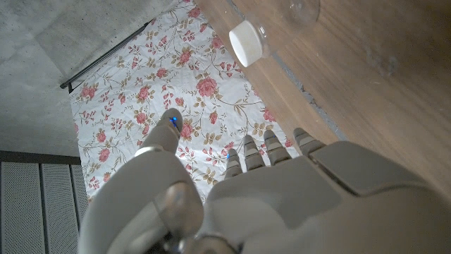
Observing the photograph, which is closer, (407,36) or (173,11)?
(407,36)

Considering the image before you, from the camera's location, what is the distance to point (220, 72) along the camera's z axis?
62.2 cm

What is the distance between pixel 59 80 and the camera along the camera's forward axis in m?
0.895

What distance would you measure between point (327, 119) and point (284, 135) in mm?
275

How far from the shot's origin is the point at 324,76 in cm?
19.0

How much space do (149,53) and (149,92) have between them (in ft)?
0.648

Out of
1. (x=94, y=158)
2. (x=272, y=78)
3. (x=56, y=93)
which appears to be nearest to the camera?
(x=272, y=78)

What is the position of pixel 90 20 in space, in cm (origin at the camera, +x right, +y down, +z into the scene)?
(-62.8, -48.8, 74.9)

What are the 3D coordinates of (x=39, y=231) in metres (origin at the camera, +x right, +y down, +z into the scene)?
(-1.189, 0.601, 1.020)

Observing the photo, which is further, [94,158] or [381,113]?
[94,158]

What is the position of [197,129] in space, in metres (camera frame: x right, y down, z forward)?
(-0.093, -0.006, 0.601)

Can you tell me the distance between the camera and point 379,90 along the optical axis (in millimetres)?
136

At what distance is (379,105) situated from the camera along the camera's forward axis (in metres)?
0.144

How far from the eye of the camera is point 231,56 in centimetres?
62.4

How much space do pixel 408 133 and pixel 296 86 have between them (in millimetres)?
155

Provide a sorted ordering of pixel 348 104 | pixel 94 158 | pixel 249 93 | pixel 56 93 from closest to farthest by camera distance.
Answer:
1. pixel 348 104
2. pixel 249 93
3. pixel 94 158
4. pixel 56 93

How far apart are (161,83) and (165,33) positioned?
24.3cm

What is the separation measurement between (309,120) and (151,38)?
79.7cm

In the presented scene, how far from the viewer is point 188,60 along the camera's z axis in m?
0.688

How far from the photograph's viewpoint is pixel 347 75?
0.158 m

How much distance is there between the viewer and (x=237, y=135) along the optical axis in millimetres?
553

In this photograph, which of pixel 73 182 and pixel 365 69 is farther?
pixel 73 182

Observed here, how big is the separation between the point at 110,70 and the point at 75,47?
8.04 inches
